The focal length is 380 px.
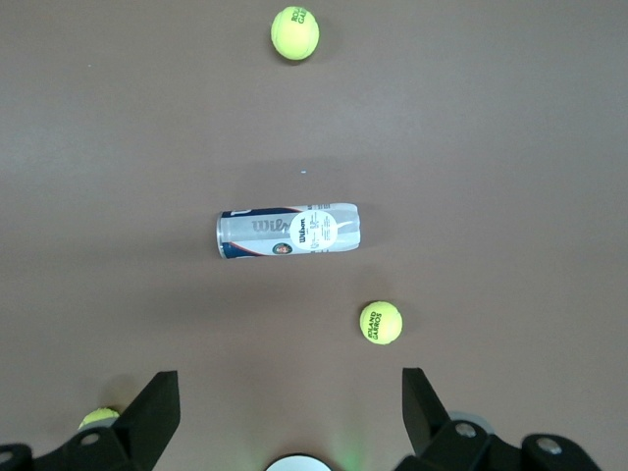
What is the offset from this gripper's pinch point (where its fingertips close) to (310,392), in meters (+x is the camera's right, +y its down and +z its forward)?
(0.000, 0.222, 0.520)

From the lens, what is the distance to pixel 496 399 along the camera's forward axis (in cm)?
68.9

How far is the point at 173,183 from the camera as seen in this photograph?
61.4 centimetres

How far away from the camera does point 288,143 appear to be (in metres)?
0.60

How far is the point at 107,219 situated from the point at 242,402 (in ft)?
1.30

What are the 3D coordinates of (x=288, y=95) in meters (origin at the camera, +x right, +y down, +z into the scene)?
(-0.043, -0.220, 0.589)

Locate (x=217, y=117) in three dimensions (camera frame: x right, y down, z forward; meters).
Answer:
(-0.155, -0.188, 0.595)

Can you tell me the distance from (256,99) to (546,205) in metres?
0.50

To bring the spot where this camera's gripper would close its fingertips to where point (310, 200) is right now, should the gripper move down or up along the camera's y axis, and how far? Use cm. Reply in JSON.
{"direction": "up", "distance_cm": 11.9}

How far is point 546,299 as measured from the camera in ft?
2.14

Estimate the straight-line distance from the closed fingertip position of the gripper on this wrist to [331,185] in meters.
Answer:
0.48

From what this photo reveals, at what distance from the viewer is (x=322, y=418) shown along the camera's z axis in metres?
0.69

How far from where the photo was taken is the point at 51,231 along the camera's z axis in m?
0.63

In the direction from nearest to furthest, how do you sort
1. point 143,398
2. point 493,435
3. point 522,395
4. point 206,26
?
point 493,435 → point 143,398 → point 206,26 → point 522,395

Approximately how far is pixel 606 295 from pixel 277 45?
685mm

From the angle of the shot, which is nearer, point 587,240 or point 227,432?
point 587,240

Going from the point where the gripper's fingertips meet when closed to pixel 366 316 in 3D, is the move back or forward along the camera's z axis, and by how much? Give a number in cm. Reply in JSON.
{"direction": "forward", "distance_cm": 44.7}

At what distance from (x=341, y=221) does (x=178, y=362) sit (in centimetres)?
39.2

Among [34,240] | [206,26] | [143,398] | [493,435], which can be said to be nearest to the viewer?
[493,435]

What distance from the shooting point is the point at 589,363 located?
0.68 meters

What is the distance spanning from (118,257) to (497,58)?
27.11 inches

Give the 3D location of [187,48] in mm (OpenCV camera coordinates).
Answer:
(-196, -288, 576)

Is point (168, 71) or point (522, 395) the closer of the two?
point (168, 71)

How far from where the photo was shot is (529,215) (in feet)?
2.05

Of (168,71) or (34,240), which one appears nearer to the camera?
(168,71)

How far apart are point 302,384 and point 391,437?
19.7 cm

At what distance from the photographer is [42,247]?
2.072 feet
